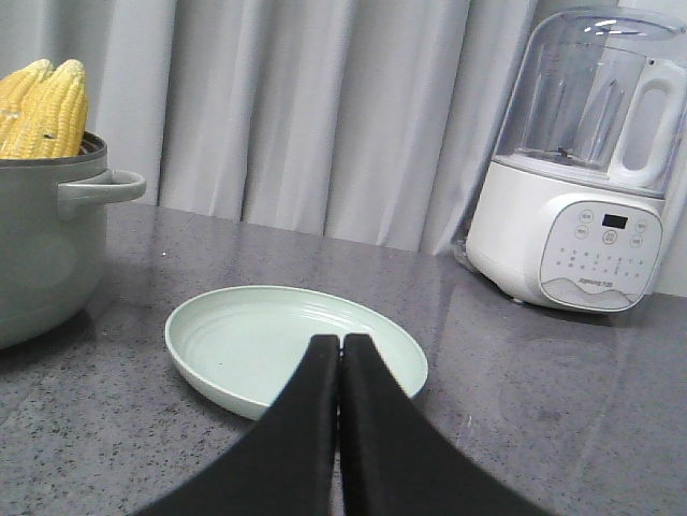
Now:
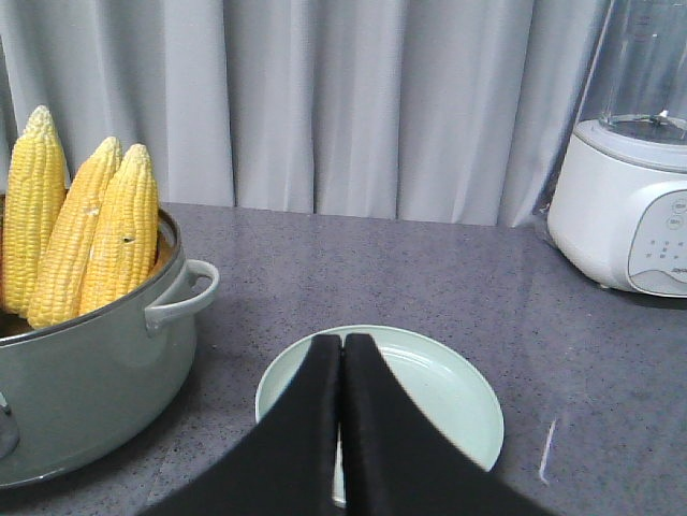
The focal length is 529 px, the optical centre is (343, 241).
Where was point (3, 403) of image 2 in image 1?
out of view
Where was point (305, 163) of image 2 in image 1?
[237, 168]
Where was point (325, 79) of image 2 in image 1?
[268, 87]
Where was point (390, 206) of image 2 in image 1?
[317, 223]
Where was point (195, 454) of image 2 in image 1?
[87, 373]
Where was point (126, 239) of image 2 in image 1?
[46, 135]
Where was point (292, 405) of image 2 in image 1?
on the gripper
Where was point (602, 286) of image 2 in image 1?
[516, 300]
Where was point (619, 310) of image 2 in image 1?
[532, 317]
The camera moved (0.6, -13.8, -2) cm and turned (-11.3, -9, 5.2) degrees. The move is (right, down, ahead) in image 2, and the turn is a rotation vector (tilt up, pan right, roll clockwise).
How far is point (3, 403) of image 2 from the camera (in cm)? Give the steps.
In image 1: out of view, so can't triangulate
Depth ≈ 32.1 cm
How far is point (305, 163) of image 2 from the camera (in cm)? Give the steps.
In image 1: (237, 168)
Lens distortion: small
Corrected for the turn = (237, 168) rotated by (11.3, 9, -5.2) degrees = (308, 66)
Shift in y = 66 - 163 = -97 px
Pixels from centre = 66 - 241 = -175 px
Depth = (focal length * move down - pixels from centre * move ahead) / shift = (529 * (-13.8) - (-175) * (-2)) / (-97) = (-7300.2 - 350) / (-97) = -7650.2 / (-97) = 78.9 cm
